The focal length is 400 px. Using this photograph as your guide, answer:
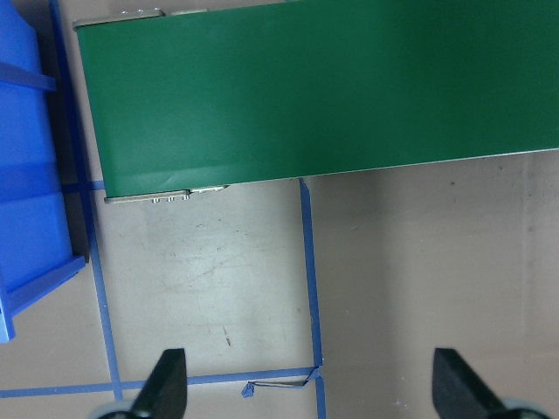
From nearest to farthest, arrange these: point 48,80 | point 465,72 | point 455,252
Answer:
point 465,72, point 48,80, point 455,252

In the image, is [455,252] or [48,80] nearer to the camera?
[48,80]

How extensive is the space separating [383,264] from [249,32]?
0.909 ft

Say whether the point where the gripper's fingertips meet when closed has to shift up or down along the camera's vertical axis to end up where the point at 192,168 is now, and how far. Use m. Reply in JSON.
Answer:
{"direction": "up", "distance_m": 0.097}

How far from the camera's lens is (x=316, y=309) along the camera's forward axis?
0.464 m

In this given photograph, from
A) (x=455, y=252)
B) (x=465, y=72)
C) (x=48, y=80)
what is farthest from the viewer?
(x=455, y=252)

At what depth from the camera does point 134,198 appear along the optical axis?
0.375 metres

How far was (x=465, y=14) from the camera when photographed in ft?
1.146

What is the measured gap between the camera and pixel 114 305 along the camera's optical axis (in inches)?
18.26

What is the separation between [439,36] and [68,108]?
14.70 inches

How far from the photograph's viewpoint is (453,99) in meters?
0.359

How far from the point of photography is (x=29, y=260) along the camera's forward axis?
0.371 metres

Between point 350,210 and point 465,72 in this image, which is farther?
point 350,210

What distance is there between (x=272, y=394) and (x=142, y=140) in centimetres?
32.6

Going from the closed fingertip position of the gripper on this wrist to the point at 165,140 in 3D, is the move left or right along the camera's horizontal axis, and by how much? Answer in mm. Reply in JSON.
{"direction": "left", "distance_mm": 118}

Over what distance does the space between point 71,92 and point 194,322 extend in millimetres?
283

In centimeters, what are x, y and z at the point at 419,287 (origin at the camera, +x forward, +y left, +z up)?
(45.9, -15.6, -8.7)

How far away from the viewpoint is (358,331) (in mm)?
468

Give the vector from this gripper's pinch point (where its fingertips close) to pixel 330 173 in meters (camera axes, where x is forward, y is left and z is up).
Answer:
(0.207, -0.032, 0.092)

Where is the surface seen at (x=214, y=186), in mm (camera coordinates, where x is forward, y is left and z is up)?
(371, 62, 23)

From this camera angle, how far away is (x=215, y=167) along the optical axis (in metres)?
0.369

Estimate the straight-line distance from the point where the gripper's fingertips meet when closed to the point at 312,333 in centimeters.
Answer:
32.0

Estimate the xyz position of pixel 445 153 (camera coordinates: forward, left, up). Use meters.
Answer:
(0.364, -0.147, 0.052)

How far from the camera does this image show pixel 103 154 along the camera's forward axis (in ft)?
1.216

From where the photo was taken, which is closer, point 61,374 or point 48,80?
point 48,80

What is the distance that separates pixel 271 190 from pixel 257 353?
191 millimetres

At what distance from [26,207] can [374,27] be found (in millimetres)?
354
